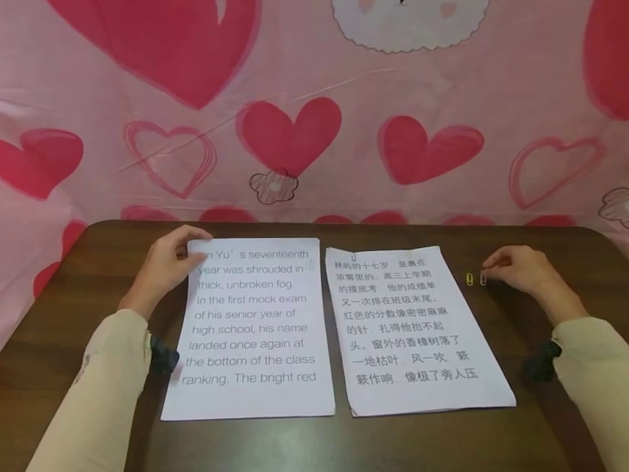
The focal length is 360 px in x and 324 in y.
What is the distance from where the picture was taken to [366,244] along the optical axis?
669 mm

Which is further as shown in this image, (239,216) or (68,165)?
(239,216)

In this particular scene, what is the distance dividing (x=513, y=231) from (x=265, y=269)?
502 millimetres

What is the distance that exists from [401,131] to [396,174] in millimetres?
86

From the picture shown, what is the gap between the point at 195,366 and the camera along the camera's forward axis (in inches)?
18.46

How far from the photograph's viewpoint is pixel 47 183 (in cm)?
56.6

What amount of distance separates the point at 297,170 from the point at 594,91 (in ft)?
1.412

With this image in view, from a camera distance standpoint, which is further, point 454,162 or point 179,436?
point 454,162

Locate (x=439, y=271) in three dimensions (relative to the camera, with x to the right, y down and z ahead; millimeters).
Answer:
(212, 67, 618)

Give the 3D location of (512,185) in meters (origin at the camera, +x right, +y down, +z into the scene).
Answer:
(0.340, -0.096, 0.640)

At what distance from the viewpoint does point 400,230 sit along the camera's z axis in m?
0.712

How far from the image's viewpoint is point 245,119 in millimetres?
535

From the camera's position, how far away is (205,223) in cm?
71.1

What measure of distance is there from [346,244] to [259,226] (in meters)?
0.177

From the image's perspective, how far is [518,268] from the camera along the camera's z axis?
20.58 inches

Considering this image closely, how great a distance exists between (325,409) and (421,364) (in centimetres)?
15.1

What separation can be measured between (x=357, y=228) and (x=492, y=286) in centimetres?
25.8

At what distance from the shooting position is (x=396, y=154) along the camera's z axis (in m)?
0.596

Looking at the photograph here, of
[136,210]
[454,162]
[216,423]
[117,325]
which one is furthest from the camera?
[136,210]

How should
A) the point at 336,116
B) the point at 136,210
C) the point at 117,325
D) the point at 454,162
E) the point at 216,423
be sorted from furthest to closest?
the point at 136,210
the point at 454,162
the point at 336,116
the point at 216,423
the point at 117,325

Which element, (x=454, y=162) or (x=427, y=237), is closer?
(x=454, y=162)

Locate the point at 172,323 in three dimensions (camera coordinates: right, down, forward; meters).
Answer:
(-0.211, 0.145, 0.518)

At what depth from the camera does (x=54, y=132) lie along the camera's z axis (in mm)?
506
